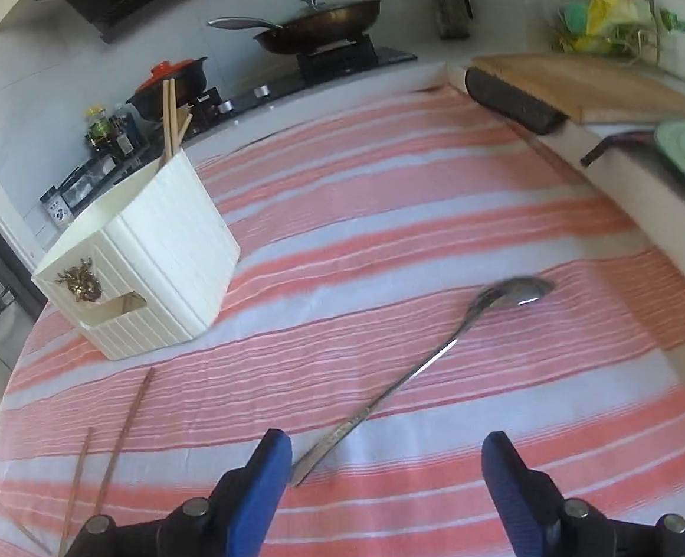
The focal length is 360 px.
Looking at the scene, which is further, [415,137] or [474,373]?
[415,137]

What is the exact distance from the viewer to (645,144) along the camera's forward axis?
0.19 metres

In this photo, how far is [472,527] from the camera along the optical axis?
12.5cm

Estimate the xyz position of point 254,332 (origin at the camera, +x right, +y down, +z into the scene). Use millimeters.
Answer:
(-67, 39, 266)

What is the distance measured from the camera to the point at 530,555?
5.4 cm

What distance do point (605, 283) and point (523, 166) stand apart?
0.585 feet

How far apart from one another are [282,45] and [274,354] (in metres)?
0.79

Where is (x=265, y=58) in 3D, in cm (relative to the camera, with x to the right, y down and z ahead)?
(-27.1, -73.8, 102.8)

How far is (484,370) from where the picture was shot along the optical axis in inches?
7.19

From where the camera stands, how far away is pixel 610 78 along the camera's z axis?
303 millimetres

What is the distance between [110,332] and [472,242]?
12.60 inches

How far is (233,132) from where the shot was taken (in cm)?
64.2

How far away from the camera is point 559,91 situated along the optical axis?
0.913 feet

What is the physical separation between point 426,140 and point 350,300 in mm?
268

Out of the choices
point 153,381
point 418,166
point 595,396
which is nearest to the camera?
point 595,396

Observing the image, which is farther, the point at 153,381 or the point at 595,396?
the point at 153,381

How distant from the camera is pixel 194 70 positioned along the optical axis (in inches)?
31.32
